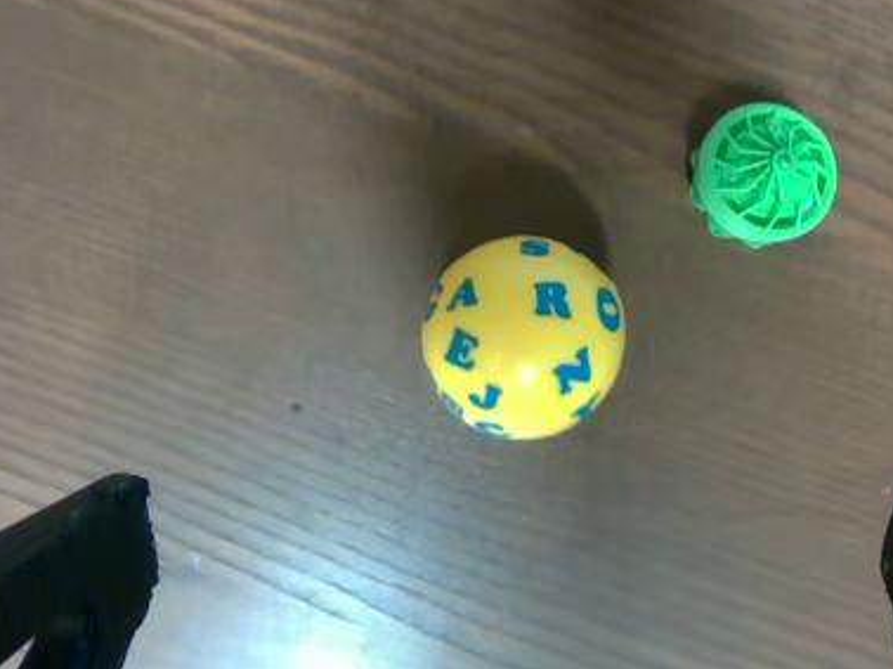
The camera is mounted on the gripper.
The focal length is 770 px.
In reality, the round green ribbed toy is 2.1 inches wide.
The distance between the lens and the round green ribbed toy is 10.9 inches.
